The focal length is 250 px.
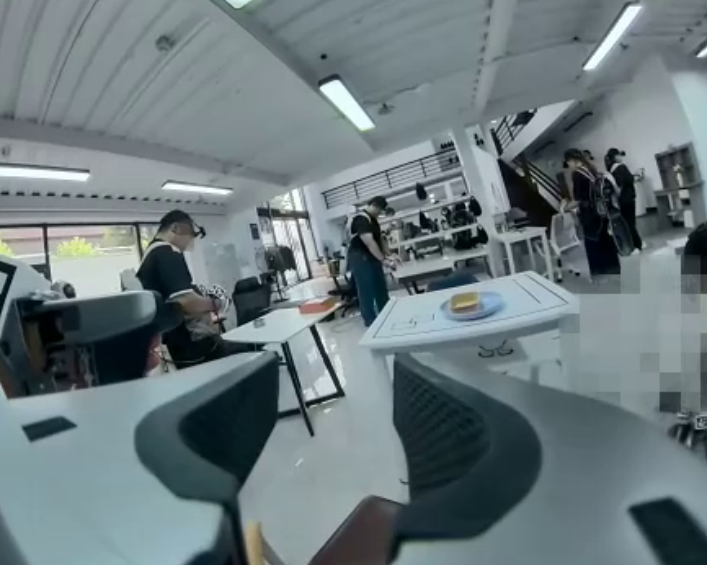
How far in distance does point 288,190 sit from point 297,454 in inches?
169.50

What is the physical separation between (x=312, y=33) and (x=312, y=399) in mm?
2918

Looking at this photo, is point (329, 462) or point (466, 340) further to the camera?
point (329, 462)

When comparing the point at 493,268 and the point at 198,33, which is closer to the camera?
the point at 198,33

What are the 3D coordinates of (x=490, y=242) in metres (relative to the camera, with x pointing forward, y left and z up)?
(3.308, -1.987, 0.522)

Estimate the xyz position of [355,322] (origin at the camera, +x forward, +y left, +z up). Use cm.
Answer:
(382.8, -2.7, -61.8)

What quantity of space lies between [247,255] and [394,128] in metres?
3.927

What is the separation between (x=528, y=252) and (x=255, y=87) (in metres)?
4.213

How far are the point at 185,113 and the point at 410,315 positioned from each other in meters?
2.725

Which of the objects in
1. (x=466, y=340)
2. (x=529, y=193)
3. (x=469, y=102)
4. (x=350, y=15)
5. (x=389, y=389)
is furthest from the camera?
(x=529, y=193)

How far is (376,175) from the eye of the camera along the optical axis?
4.820m

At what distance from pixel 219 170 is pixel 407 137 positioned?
3076 mm

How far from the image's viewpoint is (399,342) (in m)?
0.874

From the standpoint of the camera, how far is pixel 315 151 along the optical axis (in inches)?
143.80

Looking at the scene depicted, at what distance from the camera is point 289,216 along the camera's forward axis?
489.2 cm

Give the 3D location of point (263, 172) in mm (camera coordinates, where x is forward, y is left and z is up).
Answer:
(3889, 1595, 1927)

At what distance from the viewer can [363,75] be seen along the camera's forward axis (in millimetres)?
2019

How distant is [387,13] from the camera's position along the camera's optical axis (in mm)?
1233

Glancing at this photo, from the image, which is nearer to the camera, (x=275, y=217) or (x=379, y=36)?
(x=379, y=36)

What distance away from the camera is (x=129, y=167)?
7.485ft

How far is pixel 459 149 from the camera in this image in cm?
337.7

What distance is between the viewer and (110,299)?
4.82 inches

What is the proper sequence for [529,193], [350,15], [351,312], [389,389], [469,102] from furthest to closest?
[529,193] → [351,312] → [469,102] → [350,15] → [389,389]
